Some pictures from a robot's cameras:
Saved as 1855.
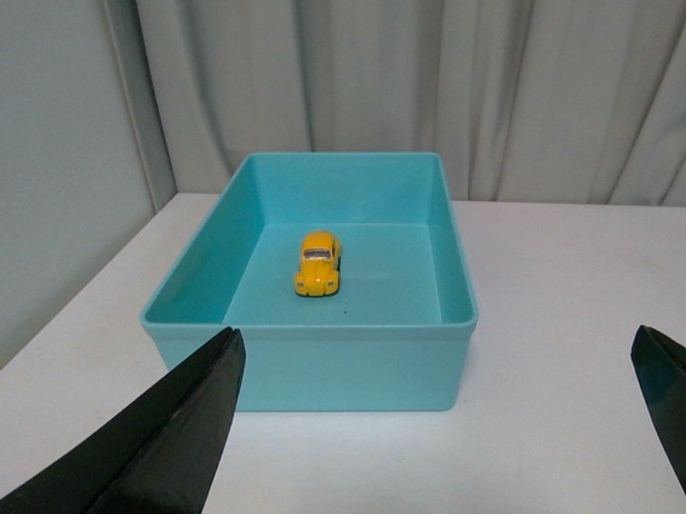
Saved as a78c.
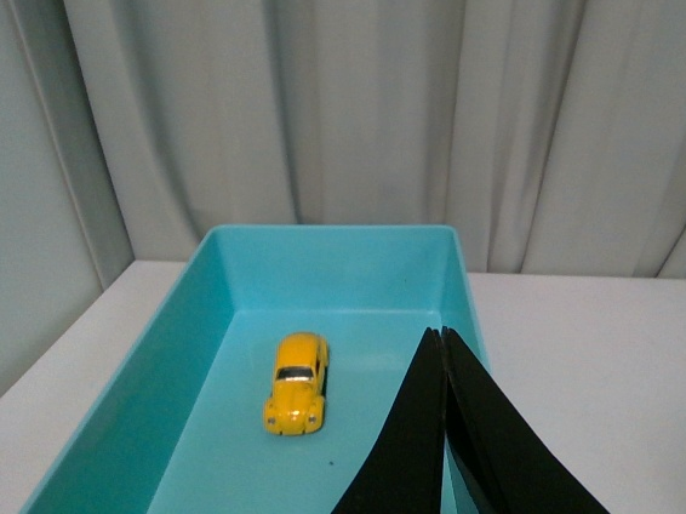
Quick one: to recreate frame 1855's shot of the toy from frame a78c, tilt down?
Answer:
yes
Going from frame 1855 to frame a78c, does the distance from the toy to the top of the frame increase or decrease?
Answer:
increase
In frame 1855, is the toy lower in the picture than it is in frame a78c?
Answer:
no
